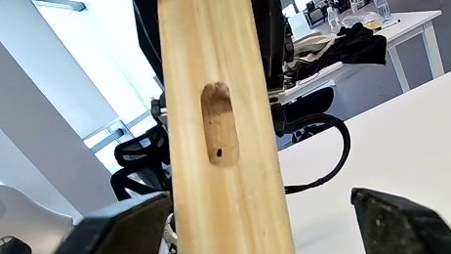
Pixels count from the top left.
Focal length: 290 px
The physical width of the oval mortise comes out to 1 centimetre.
Relative to the camera, the oval mortise sits at a depth of 11 centimetres.
